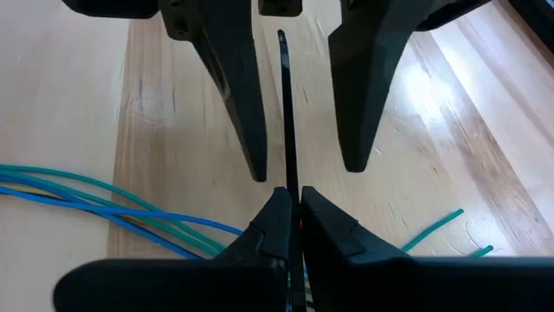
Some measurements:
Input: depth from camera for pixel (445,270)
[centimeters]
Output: The depth is 3.5cm.
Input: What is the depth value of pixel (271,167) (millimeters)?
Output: It's about 153mm away.
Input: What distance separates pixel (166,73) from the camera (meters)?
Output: Pixel (166,73) sits about 0.174m away.
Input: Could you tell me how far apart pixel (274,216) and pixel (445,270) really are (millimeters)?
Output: The distance is about 49mm.
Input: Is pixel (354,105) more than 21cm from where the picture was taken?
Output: nope
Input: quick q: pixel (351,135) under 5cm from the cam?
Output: nope
